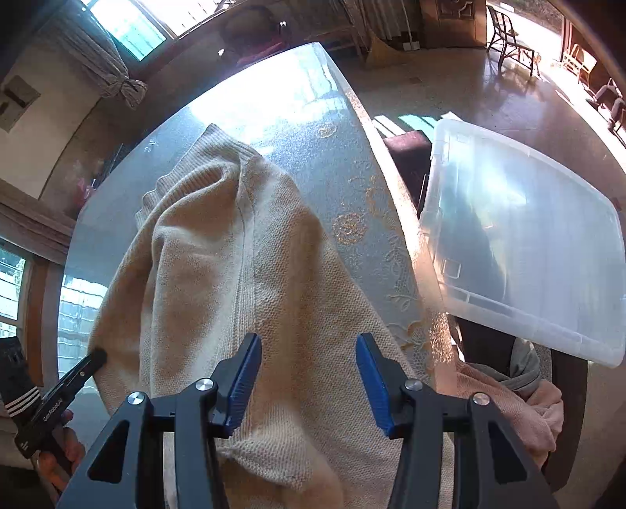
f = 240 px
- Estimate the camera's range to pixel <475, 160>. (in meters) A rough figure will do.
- Pixel <475, 160> has a depth from the camera of 0.36 meters.
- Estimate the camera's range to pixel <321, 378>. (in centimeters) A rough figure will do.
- Along the camera's viewing axis, pixel <321, 378> is 16 centimeters out.
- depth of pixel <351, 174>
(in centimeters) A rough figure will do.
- The distance between the lens and pixel <351, 174> is 21 centimeters.
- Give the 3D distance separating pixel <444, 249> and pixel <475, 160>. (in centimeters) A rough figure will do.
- The distance of pixel <444, 249> from pixel <475, 160> is about 22 centimeters.
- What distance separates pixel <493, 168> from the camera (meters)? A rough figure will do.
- The z-distance from the camera to pixel <493, 168> is 0.34 meters.
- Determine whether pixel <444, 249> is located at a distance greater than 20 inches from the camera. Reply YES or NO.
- NO
